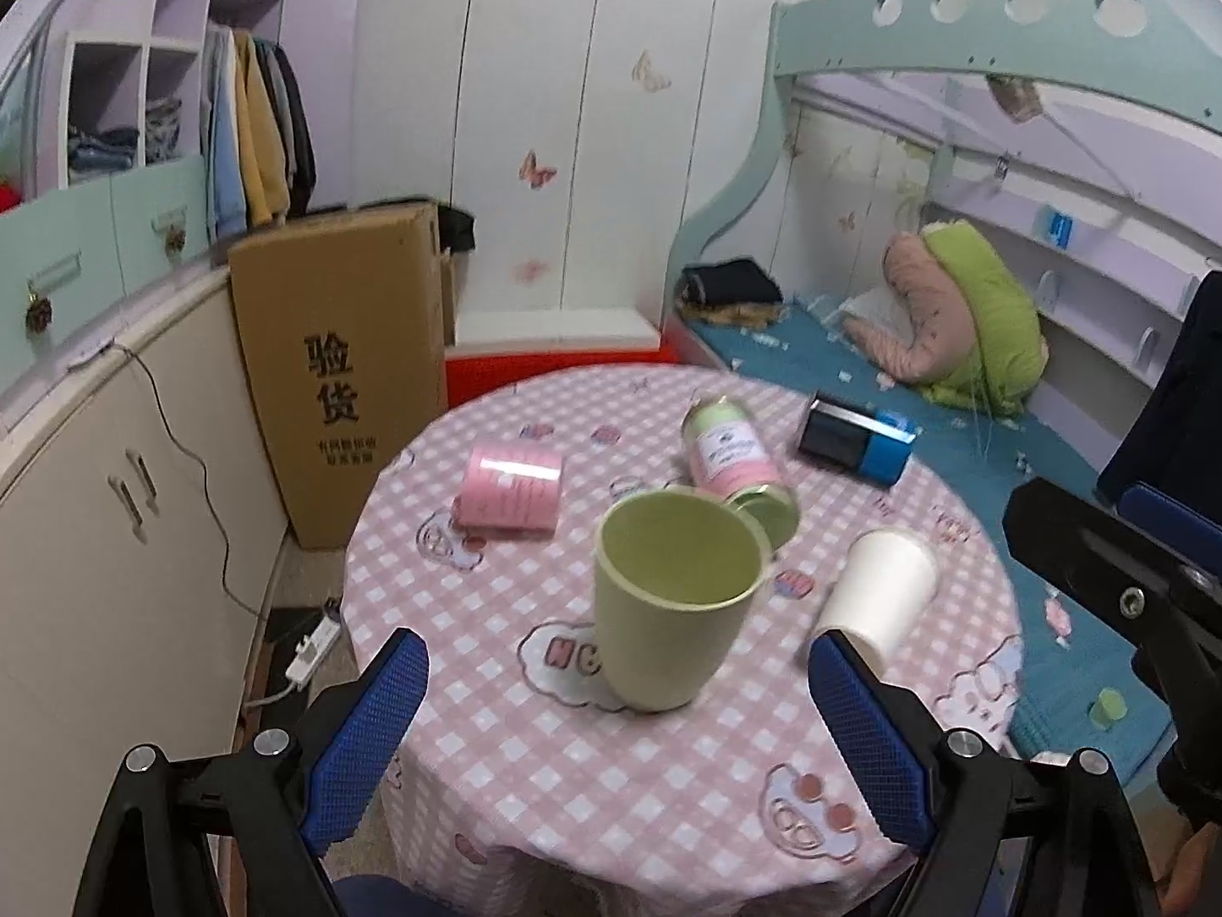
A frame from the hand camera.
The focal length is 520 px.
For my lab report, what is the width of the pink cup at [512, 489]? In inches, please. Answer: 2.7
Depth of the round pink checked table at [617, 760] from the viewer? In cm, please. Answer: 24.8
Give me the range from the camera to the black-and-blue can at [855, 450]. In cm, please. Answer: 46.1
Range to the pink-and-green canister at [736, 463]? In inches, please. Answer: 14.3
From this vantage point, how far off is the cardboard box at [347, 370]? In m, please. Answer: 1.005
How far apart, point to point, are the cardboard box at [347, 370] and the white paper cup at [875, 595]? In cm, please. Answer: 109.0
